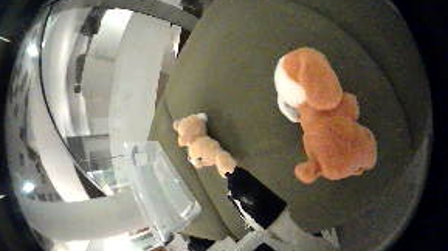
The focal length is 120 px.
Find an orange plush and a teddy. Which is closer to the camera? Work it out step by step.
Orange plush: at (315, 103), depth ≈ 9.0 cm
Teddy: at (205, 152), depth ≈ 24.3 cm
Compare the depths: 9.0 < 24.3
Closer: orange plush
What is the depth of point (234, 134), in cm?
27.2
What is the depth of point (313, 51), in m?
0.09
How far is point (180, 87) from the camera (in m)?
0.43
